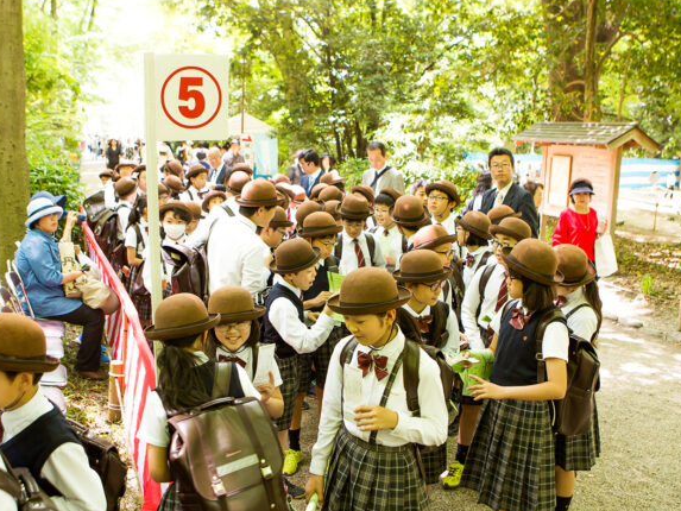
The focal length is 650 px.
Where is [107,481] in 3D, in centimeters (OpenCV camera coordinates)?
(-102, 99, 276)

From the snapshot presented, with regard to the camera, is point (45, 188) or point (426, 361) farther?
point (45, 188)

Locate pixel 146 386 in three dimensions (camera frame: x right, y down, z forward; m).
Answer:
(-1.16, 0.79, 3.81)

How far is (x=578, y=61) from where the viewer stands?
1337 centimetres

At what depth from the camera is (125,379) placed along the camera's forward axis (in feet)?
17.2

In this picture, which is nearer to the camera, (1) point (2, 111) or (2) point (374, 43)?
(1) point (2, 111)

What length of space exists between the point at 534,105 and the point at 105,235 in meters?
9.65

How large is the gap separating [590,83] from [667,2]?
6.23 feet

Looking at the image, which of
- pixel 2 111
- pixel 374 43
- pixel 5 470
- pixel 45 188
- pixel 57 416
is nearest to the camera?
pixel 5 470

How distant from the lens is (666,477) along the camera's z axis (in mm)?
5087

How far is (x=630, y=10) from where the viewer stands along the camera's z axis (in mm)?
12425

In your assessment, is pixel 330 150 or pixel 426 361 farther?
pixel 330 150

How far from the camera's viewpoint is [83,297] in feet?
20.3

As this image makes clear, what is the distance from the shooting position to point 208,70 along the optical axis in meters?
4.08

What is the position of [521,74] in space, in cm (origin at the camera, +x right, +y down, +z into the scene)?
(373, -375, 1376)

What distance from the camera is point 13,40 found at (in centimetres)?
788

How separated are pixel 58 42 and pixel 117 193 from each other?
1847 cm

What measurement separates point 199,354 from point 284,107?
1761 centimetres

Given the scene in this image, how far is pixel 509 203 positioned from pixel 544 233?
528 centimetres

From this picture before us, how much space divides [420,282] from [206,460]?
1898 mm

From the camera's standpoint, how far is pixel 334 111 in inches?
733

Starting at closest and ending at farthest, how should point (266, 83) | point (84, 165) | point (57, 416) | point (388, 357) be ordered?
point (57, 416) → point (388, 357) → point (266, 83) → point (84, 165)

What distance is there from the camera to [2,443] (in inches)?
90.5
